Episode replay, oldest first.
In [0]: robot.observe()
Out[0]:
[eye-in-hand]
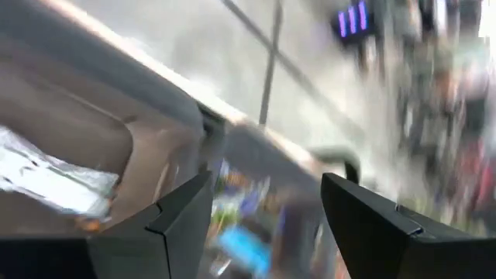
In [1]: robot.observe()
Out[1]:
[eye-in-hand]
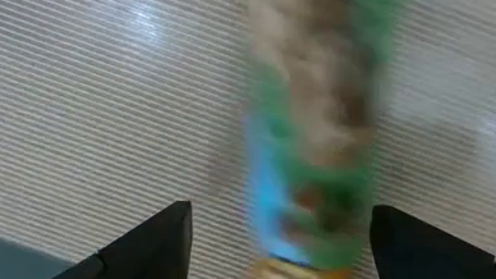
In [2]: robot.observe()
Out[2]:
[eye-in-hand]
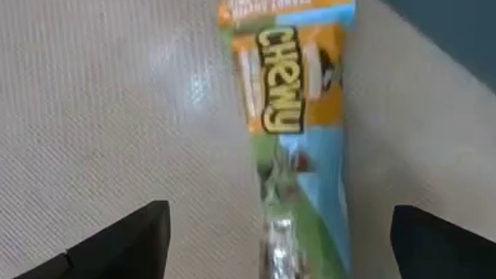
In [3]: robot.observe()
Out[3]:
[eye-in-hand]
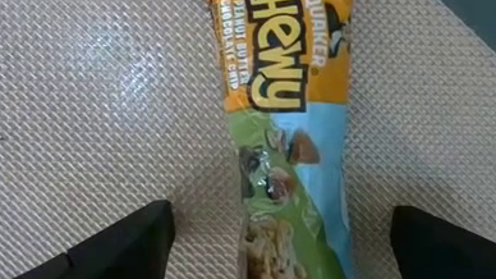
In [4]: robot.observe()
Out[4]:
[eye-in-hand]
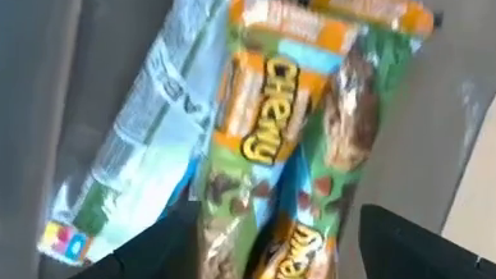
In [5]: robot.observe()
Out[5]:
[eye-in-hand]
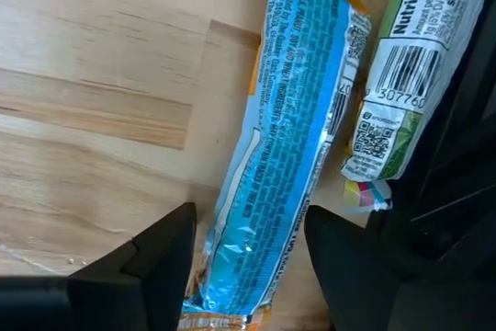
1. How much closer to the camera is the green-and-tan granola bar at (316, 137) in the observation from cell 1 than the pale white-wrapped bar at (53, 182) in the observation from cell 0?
0.07 m
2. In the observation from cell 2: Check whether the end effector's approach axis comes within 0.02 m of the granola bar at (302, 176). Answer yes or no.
yes
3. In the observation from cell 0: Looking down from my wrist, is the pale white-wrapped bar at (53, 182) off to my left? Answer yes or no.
yes
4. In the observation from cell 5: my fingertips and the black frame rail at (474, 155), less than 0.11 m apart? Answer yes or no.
yes
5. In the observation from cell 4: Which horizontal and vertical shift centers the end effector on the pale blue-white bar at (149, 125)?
left: 0.05 m, then up: 0.01 m
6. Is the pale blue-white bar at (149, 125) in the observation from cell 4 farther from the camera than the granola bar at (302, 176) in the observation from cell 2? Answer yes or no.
yes
